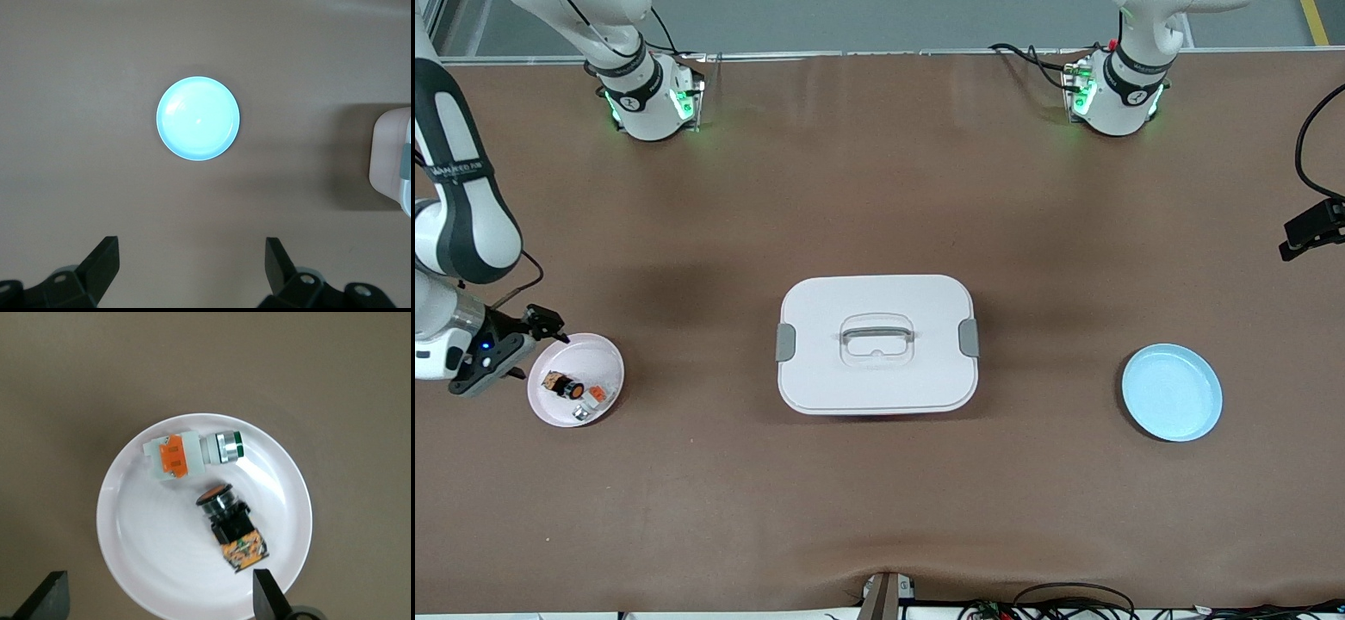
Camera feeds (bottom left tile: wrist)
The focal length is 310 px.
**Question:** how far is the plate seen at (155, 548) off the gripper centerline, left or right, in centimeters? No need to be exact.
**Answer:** Something like 1 cm left.

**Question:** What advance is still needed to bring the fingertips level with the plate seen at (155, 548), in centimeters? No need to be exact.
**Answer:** About 12 cm along the axis.

